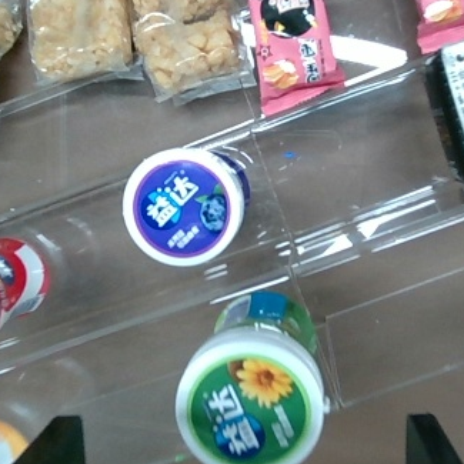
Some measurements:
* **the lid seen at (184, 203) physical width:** 5.6 cm
